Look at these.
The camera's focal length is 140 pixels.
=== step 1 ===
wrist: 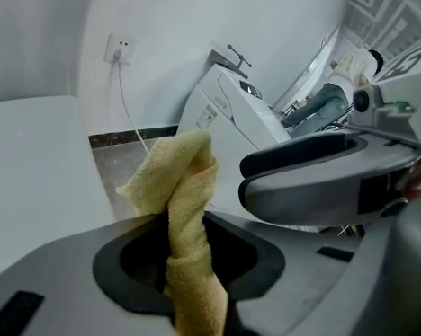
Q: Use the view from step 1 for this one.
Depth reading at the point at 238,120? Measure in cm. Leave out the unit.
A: 46.6
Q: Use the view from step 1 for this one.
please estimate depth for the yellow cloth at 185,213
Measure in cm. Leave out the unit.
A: 8.6
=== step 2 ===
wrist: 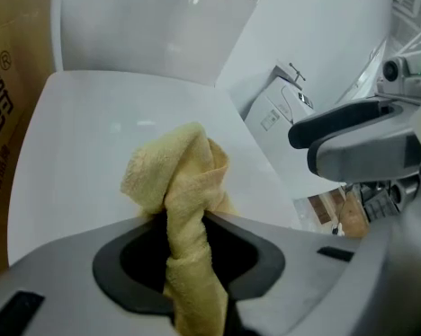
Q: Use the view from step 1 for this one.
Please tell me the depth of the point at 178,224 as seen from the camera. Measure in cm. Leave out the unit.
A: 8.4
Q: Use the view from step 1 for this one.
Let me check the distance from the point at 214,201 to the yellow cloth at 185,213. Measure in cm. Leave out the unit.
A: 66.3
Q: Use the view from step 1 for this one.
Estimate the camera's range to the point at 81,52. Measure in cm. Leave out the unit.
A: 9.7
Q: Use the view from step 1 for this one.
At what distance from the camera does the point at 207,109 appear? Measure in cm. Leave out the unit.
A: 51.7
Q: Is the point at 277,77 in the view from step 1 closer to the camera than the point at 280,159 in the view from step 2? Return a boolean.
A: False
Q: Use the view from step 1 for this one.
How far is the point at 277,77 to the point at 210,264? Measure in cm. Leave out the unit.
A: 177.8
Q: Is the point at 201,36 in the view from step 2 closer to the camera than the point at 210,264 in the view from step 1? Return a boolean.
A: False
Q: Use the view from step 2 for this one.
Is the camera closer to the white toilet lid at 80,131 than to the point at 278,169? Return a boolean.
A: True
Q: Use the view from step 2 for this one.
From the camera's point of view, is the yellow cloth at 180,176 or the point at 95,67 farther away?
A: point at 95,67
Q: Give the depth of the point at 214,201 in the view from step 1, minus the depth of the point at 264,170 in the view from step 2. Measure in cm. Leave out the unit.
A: 48.8
